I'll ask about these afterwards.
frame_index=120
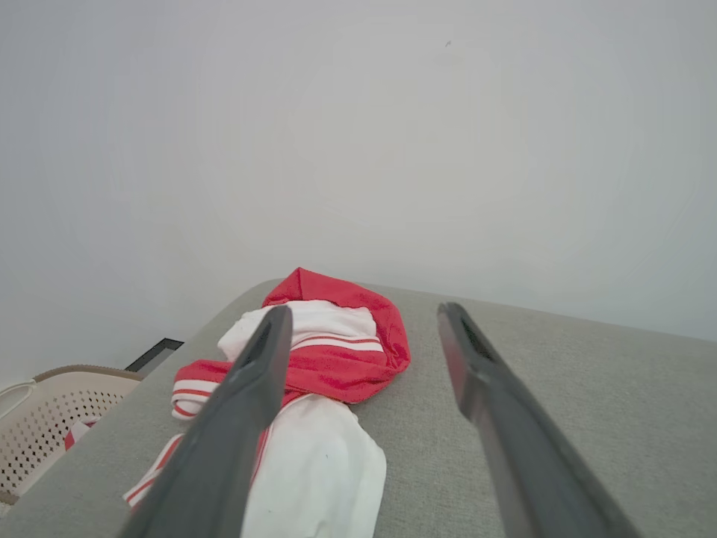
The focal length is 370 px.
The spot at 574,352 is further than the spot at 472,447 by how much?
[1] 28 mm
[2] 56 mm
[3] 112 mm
3
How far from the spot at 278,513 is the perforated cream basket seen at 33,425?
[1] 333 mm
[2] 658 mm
2
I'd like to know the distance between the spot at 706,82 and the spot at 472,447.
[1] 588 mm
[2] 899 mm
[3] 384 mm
1
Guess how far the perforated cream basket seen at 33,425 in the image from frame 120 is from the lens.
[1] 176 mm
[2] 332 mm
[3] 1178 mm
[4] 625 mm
4
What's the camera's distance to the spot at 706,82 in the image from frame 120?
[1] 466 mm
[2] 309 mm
1
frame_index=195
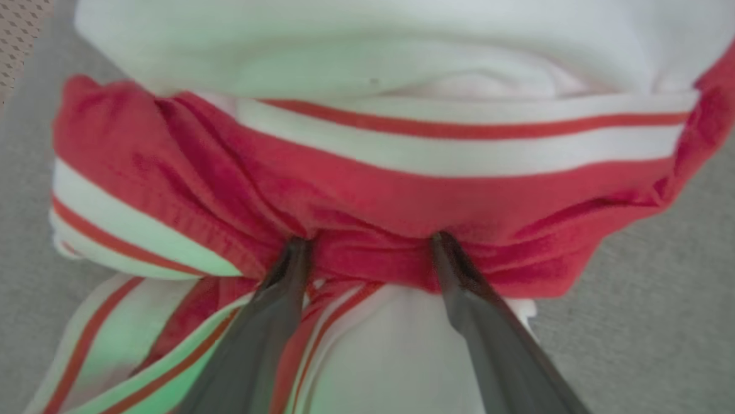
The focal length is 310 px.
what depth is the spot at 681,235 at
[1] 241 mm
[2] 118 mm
2
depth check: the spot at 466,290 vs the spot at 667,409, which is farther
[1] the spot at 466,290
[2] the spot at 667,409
2
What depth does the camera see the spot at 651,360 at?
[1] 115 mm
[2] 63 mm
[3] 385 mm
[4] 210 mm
1
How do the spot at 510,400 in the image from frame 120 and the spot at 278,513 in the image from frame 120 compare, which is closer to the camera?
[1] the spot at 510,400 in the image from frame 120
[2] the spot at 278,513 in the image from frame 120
1
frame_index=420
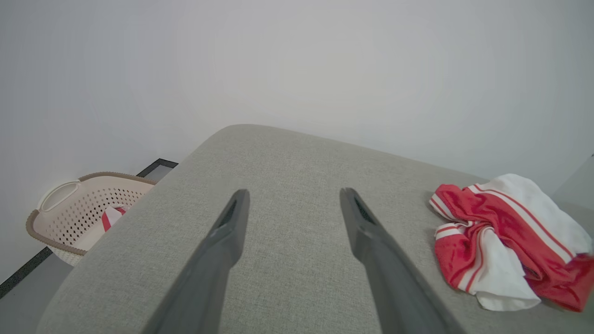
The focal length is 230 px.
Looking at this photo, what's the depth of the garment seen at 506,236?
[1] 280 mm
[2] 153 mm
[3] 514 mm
1
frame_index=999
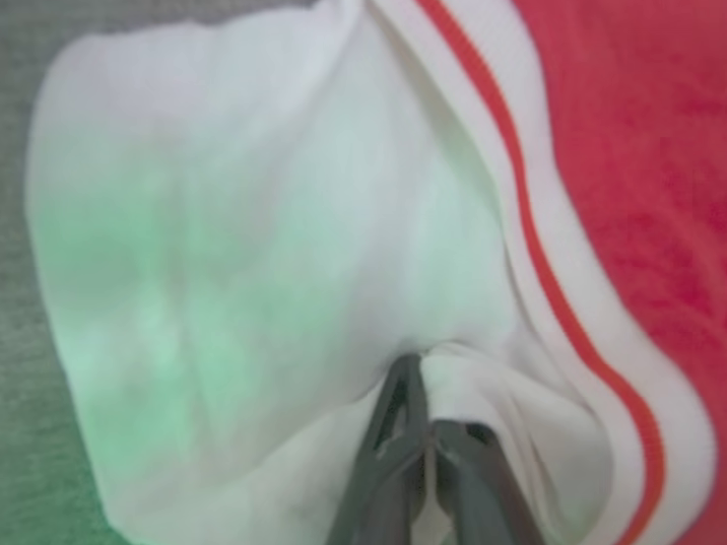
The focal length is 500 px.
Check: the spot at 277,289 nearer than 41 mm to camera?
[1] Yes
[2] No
2
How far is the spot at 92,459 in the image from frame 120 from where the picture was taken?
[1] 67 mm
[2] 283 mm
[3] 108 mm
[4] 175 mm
2
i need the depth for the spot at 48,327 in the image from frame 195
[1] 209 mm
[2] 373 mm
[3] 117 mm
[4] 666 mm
3
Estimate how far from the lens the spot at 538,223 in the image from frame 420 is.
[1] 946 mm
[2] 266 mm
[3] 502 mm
2
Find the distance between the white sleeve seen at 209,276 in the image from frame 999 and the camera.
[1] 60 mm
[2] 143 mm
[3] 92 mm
3
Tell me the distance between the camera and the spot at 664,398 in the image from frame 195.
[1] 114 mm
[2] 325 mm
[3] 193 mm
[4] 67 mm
1
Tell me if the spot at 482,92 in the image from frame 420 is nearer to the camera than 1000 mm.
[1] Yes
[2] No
1
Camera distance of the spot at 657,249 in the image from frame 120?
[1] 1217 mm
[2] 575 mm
2
